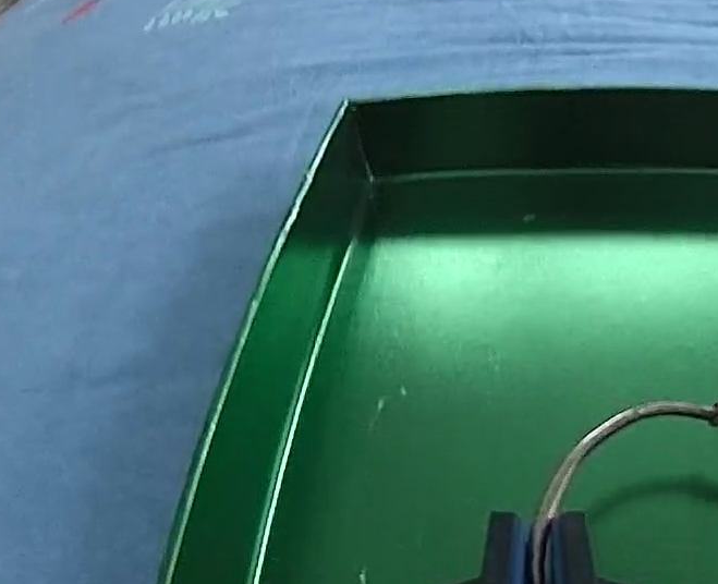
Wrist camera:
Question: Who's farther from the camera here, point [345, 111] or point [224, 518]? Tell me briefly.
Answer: Farther: point [345, 111]

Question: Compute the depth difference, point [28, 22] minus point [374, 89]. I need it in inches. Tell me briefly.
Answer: 13.8 in farther.

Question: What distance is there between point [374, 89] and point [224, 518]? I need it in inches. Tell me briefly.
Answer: Roughly 8.1 in.

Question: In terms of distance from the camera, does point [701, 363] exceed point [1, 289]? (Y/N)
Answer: N.

